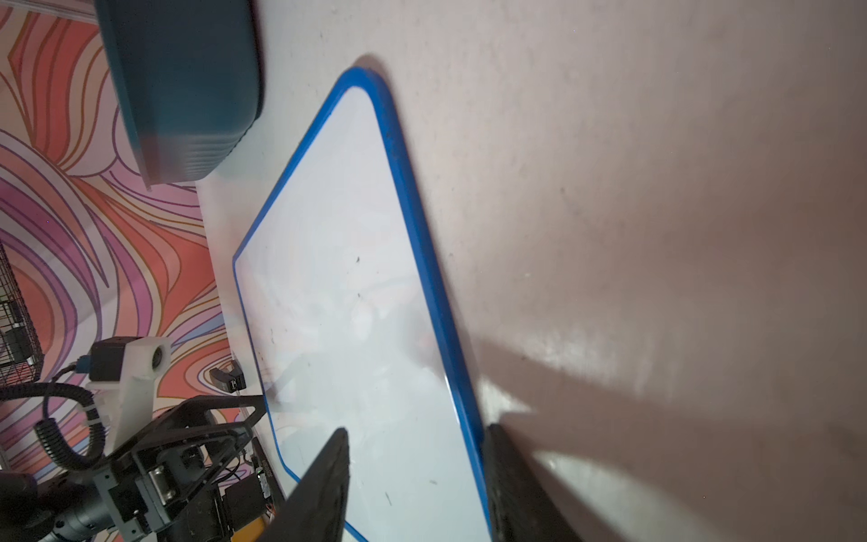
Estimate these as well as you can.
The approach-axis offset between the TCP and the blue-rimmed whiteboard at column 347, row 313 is 70 mm.
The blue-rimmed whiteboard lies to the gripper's left.
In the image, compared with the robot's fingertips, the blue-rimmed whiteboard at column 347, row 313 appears higher.
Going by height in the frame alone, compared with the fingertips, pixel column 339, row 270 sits higher.
